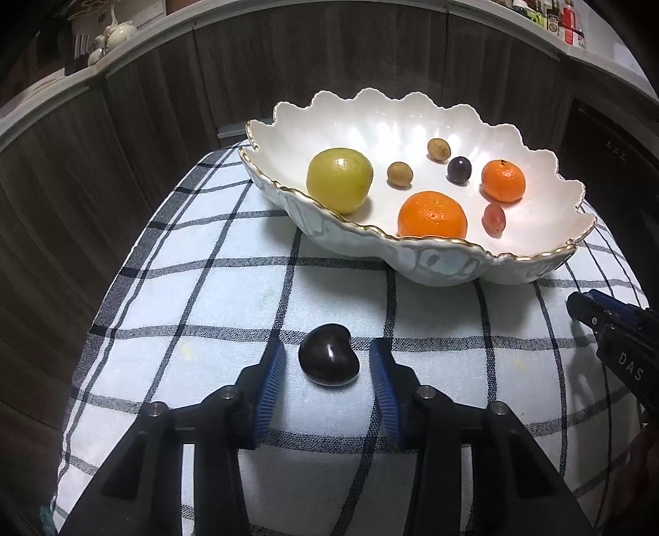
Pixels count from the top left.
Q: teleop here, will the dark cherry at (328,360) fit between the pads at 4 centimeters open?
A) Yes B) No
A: A
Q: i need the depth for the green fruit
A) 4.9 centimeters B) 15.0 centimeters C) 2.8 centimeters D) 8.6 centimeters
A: B
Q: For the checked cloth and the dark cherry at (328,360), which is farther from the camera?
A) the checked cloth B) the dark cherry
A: A
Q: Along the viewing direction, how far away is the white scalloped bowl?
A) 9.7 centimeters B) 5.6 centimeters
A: A
